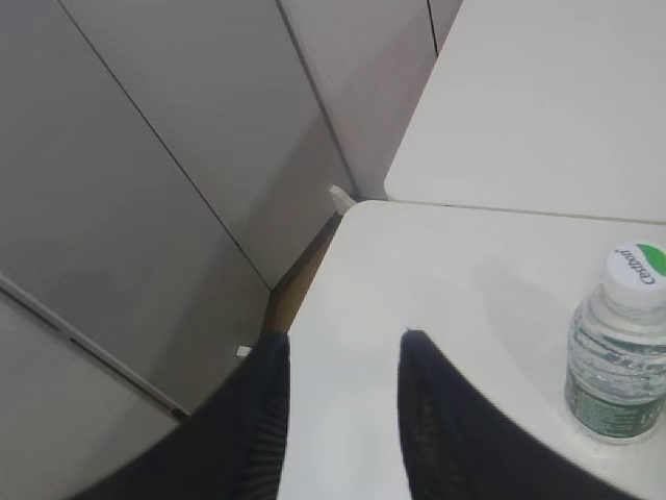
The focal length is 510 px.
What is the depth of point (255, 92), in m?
1.161
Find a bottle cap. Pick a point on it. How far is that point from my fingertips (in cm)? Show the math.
Where the fingertips would meet: at (343, 367), depth ≈ 12.0 cm
Bottle cap: at (635, 273), depth ≈ 24.6 cm
Ahead = object depth - fingertip depth = 24.6 - 12.0 = 12.6 cm
Right of the fingertips ≈ 14.1 cm
Down from the fingertips ≈ -1.2 cm
Total distance = sqrt(ahead^2 + right^2 + down^2) = sqrt(12.6^2 + 14.1^2 + (-1.2)^2) = 18.9 cm
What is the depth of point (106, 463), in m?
0.874
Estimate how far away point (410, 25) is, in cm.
108.3
